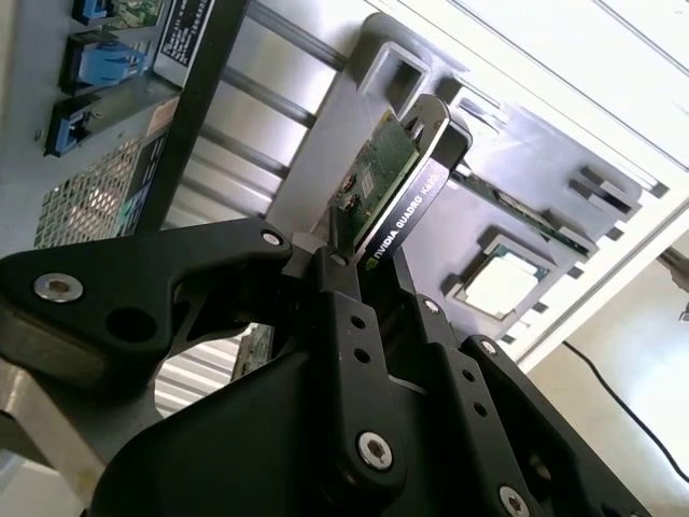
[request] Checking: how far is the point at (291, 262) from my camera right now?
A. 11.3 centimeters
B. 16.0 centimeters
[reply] A
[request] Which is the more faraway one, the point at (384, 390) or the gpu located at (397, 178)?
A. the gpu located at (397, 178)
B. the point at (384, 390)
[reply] A
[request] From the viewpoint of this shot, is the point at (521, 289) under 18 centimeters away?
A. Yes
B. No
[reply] B
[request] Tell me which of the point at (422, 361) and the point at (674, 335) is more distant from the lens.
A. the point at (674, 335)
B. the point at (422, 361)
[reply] A
